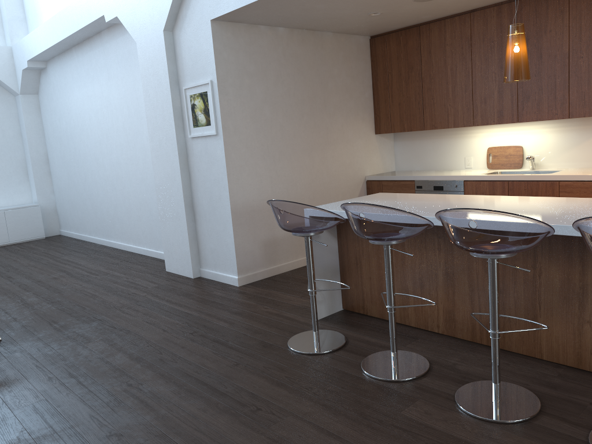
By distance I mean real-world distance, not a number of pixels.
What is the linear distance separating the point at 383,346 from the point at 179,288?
8.27 feet

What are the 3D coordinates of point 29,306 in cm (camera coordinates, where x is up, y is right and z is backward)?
(-82, -258, -498)

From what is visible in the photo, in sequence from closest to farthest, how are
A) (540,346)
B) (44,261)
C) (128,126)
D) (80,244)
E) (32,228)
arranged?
(540,346) < (128,126) < (44,261) < (80,244) < (32,228)

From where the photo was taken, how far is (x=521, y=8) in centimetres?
478

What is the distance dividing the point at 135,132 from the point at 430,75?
12.1 feet

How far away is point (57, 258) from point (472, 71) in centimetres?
593

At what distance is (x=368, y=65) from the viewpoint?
6.13m

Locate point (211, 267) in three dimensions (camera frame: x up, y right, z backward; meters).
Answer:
(-0.47, -0.88, -5.36)

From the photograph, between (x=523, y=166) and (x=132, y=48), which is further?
(x=132, y=48)

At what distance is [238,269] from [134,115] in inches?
109

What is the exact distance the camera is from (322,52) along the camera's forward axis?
221 inches

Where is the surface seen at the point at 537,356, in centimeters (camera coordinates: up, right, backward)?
(-78, 140, -297)

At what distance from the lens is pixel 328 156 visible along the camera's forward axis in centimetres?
577

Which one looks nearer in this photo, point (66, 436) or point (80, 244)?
point (66, 436)

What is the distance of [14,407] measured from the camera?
294 centimetres

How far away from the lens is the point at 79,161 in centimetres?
819

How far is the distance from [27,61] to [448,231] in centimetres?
822

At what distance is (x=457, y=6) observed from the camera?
4.96m

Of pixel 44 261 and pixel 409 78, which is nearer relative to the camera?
pixel 409 78

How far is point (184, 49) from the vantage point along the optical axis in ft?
16.5

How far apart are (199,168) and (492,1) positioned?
3.26 meters

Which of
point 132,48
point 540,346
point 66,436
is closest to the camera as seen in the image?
point 66,436

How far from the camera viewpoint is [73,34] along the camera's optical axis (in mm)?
6834
